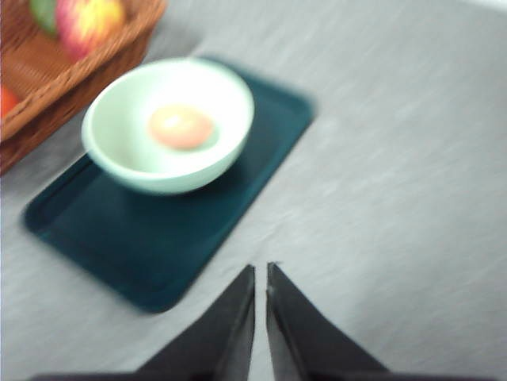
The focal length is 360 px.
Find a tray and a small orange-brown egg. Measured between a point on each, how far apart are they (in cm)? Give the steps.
Tray: pixel (151, 247), depth ≈ 29.5 cm
Small orange-brown egg: pixel (181, 128), depth ≈ 31.7 cm
Difference across the image ≈ 10.3 cm
Depth difference = 31.7 - 29.5 = 2.2 cm
Distance = √(difference across the image² + depth difference²) = √(10.3² + 2.2²) = 10.5 cm
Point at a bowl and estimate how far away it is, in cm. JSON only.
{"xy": [215, 163], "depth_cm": 27.5}
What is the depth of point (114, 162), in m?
0.287
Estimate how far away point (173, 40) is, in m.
0.460
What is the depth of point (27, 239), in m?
0.301
